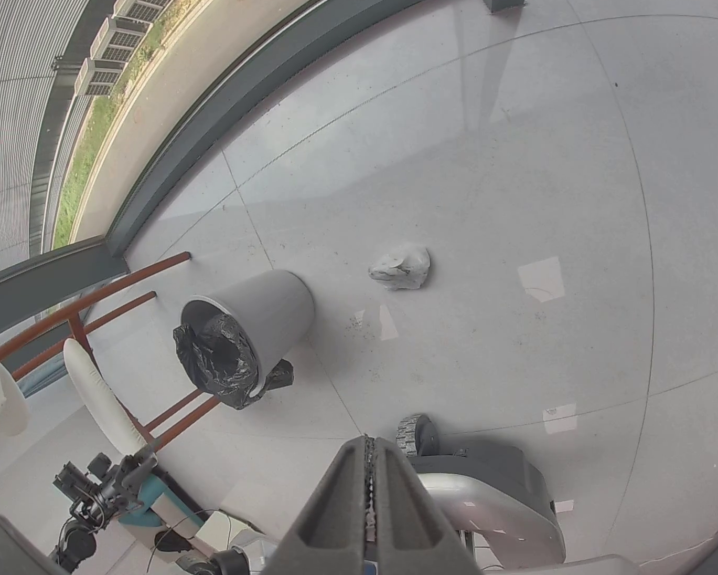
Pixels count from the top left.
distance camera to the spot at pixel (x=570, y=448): 51.8 cm.
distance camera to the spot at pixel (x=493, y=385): 54.4 cm.
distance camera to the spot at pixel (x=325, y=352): 68.4 cm.
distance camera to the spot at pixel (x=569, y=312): 43.2 cm.
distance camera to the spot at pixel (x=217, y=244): 69.2 cm.
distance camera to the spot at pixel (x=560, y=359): 46.6 cm.
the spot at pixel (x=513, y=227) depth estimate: 42.7 cm.
